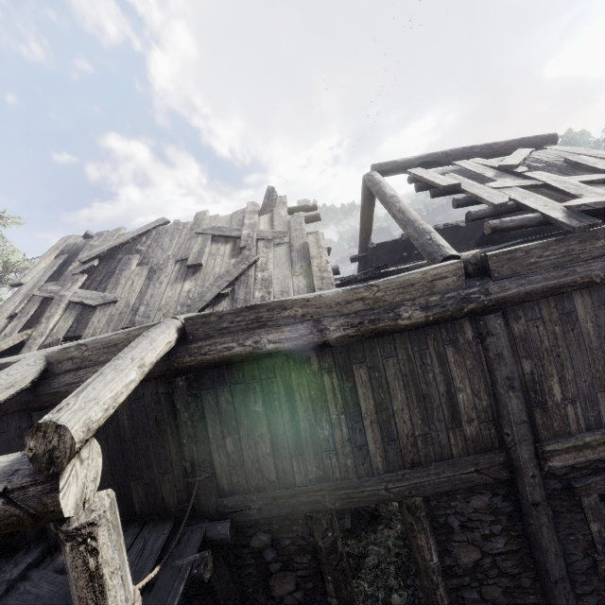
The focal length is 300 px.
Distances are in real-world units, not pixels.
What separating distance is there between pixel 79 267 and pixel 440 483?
8.92m

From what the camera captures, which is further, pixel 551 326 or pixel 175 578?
pixel 551 326

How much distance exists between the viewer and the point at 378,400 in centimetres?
462

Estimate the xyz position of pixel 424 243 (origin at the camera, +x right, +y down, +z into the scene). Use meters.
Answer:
(2.23, -1.08, 5.52)

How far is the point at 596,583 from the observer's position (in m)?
4.50

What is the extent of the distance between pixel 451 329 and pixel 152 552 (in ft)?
17.4

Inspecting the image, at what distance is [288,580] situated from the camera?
4672 millimetres

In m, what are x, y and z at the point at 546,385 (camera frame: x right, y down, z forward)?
(3.60, 1.22, 4.46)

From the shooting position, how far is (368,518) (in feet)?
25.8

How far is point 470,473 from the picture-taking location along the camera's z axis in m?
4.49

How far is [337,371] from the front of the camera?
4.66 meters

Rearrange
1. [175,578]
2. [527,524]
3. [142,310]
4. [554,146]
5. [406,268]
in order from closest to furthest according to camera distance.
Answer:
[175,578], [527,524], [142,310], [406,268], [554,146]

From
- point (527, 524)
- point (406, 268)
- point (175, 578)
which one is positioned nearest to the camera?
point (175, 578)

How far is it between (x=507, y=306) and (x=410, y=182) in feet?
16.0

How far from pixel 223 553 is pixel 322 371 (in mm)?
3222

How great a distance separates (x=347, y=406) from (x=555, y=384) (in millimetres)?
3066

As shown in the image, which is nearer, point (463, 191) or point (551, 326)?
point (551, 326)

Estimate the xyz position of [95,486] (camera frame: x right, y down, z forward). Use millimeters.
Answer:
(-1924, 1705, 2805)

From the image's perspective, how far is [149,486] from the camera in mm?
4770

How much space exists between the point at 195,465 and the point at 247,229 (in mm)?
5266

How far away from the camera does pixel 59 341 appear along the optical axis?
19.1 feet

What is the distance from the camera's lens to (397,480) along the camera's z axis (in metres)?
4.57

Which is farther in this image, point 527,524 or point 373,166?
point 373,166
